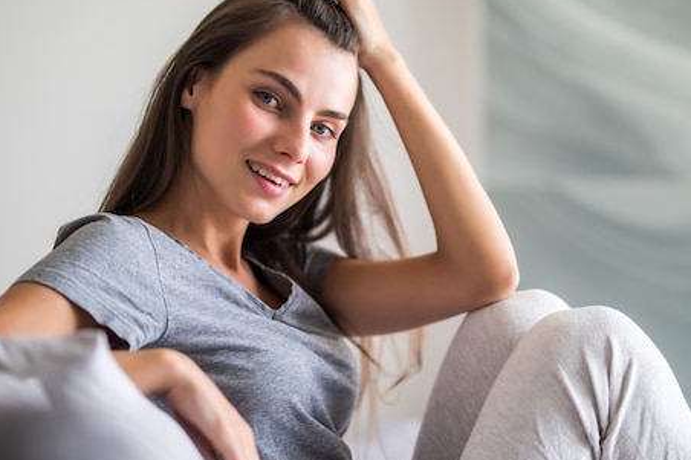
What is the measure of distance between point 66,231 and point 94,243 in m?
0.12

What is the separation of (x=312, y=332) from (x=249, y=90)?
364 mm

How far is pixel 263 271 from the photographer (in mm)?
1535

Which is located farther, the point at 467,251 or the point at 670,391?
the point at 467,251

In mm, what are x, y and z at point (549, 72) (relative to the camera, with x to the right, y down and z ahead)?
(537, -414, 2654)

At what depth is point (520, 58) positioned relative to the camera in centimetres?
264

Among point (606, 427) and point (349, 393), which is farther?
point (349, 393)

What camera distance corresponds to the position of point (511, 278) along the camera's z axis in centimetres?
153

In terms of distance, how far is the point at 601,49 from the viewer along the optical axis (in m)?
2.68

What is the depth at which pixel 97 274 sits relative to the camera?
1.11 m

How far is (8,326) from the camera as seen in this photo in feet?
3.19

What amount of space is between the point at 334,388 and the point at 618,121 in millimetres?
1560

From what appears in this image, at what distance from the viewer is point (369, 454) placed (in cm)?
211

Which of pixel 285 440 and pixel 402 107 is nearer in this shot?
pixel 285 440

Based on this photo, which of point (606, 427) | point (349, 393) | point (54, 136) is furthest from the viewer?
point (54, 136)

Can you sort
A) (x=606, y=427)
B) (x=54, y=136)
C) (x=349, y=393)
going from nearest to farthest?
1. (x=606, y=427)
2. (x=349, y=393)
3. (x=54, y=136)

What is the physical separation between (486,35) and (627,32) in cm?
39

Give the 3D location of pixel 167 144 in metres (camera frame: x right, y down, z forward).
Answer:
(-0.26, -0.12, 1.44)

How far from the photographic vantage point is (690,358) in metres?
2.70

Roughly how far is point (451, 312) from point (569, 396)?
43cm

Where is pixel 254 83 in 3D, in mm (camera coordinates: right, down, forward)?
(-123, -198, 1364)

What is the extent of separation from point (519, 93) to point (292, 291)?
1.33 m

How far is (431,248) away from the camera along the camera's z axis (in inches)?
109
